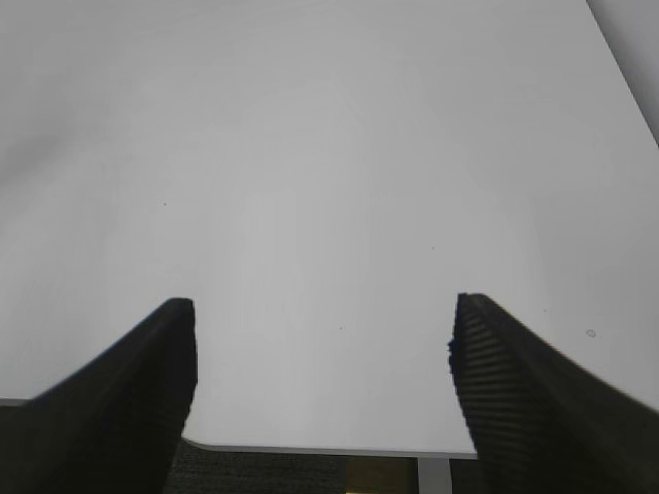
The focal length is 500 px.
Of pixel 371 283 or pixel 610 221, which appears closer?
pixel 371 283

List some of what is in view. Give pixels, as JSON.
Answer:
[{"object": "table leg", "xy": [431, 474]}]

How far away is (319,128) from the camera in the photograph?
488 millimetres

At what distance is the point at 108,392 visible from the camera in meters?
0.079

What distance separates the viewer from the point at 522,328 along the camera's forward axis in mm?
100

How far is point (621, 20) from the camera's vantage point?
1.963 ft

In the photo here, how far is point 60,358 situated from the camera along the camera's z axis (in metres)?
0.351

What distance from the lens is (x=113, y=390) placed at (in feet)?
0.262

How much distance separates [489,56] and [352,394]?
0.403 metres

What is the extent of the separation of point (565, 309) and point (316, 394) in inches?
7.70

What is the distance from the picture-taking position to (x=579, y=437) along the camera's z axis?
0.219 feet

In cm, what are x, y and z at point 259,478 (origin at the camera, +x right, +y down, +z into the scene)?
(-13.9, 48.1, 97.8)

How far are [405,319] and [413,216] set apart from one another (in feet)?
0.316

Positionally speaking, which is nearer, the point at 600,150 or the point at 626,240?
the point at 626,240

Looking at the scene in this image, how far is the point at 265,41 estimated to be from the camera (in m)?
0.566

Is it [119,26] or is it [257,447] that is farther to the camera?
[119,26]

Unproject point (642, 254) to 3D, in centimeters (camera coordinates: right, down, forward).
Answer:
(24.8, 2.1, 40.8)

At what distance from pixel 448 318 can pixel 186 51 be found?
398 millimetres
